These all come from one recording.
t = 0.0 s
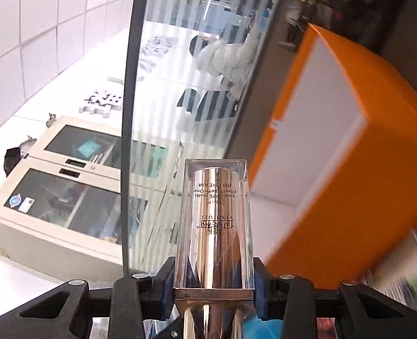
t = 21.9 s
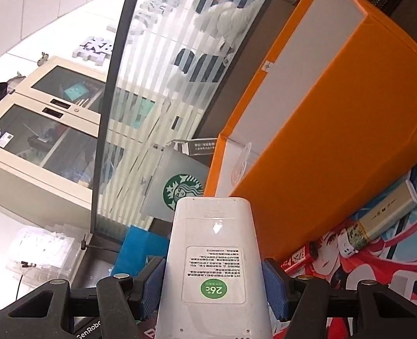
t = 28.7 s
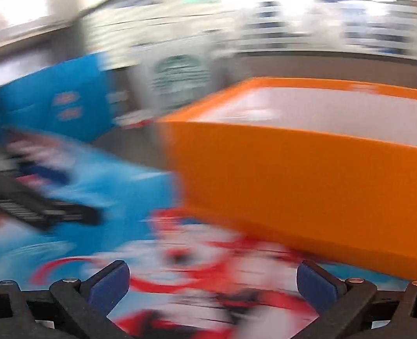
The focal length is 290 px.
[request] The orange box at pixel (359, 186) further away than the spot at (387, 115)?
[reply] No
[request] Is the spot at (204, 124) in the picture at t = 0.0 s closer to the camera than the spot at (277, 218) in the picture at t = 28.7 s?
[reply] No
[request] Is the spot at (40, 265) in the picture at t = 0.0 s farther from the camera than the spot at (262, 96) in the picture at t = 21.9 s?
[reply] Yes
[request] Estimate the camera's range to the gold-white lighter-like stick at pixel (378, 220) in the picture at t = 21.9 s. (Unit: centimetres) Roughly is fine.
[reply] 19 cm
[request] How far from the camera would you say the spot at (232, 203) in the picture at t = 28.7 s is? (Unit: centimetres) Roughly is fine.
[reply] 24 cm
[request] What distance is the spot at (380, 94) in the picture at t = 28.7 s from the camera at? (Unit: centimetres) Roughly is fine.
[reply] 29 cm
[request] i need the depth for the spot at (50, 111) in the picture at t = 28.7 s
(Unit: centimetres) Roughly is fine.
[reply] 52 cm
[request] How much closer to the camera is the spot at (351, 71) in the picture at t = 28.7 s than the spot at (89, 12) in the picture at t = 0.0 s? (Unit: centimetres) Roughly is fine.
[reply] 257 cm
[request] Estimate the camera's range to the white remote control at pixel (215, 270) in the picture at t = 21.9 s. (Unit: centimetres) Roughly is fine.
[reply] 11 cm
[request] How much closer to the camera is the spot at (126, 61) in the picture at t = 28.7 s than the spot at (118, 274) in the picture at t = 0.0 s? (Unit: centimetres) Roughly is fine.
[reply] 33 cm
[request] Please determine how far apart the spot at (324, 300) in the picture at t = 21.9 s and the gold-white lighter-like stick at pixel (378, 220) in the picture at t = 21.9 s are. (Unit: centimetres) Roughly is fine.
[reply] 15 cm
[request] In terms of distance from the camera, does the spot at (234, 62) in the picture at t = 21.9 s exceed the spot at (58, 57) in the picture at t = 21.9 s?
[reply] No
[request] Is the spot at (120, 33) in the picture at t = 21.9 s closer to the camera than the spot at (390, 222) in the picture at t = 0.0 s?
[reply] No
